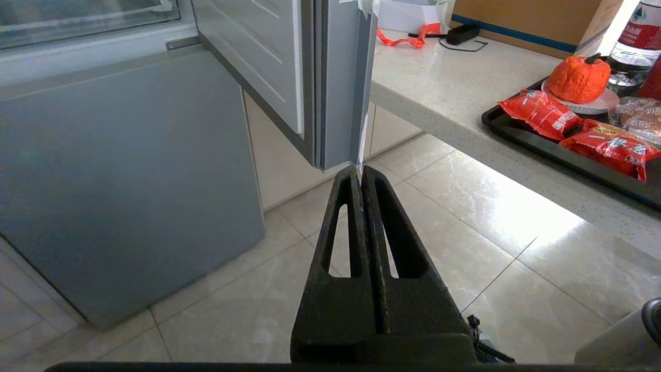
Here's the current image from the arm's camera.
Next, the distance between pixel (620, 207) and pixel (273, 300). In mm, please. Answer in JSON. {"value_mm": 976}
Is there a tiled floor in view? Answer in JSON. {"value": true}
